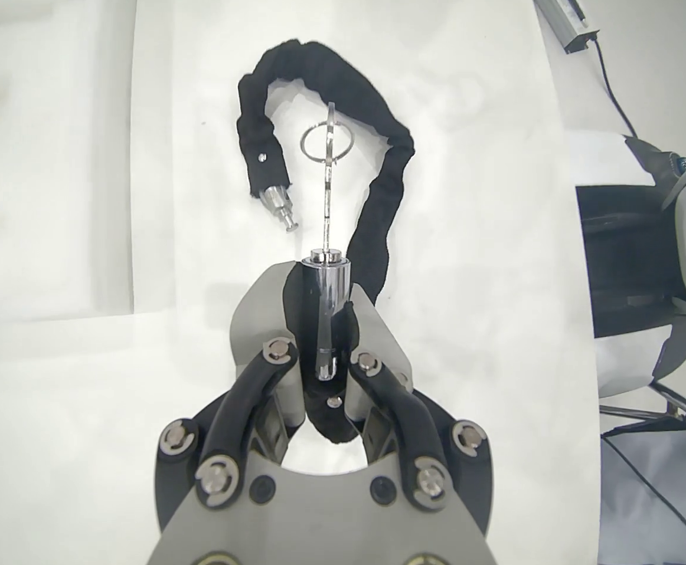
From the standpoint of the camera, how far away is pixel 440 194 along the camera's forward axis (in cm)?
25.3

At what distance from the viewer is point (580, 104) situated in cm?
104.9

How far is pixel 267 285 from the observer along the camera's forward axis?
0.102 meters

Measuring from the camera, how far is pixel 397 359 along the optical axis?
0.298 feet

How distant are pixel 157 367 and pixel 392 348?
0.645ft

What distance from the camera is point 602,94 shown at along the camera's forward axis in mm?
1074

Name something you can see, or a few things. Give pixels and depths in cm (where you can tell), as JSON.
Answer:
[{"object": "thin ring", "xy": [325, 141]}, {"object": "lock", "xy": [325, 287], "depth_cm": 10.7}, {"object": "key", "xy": [326, 209]}, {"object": "metal pin", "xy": [278, 206], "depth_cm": 22.3}, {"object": "black cable", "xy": [378, 209]}]

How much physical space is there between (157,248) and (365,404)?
0.684ft

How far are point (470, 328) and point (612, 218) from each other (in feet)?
2.113

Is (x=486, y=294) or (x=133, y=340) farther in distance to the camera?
(x=486, y=294)

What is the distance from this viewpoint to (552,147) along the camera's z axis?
0.275 m

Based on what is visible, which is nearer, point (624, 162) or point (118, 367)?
point (118, 367)

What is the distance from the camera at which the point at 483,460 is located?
6.6 cm

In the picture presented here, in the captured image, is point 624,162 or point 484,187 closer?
point 484,187

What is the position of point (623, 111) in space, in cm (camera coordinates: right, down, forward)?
(112.2, -68.5, 109.1)

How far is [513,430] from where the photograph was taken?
248mm

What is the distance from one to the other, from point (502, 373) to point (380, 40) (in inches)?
12.53

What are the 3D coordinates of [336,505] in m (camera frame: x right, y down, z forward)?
(-0.001, 0.045, 0.054)
